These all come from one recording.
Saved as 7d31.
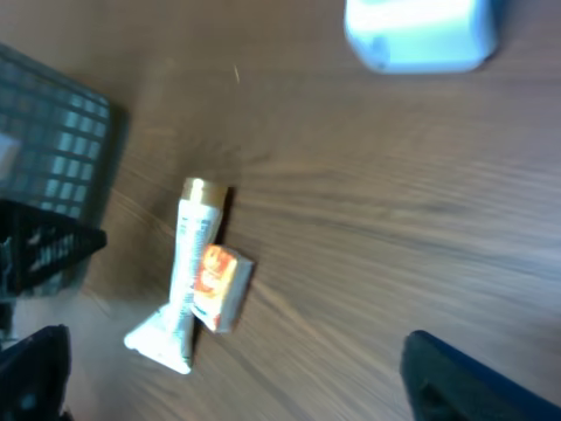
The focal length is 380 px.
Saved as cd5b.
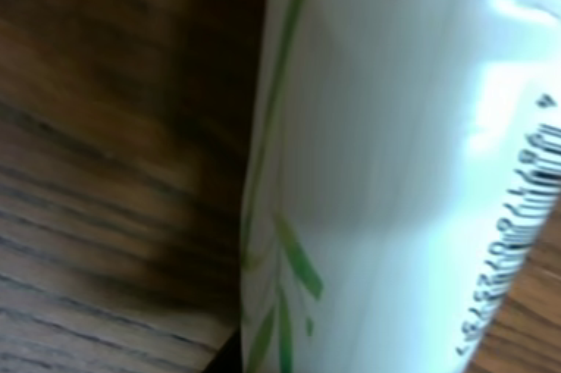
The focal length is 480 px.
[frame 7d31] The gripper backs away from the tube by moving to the right.
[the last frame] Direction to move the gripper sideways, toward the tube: right.
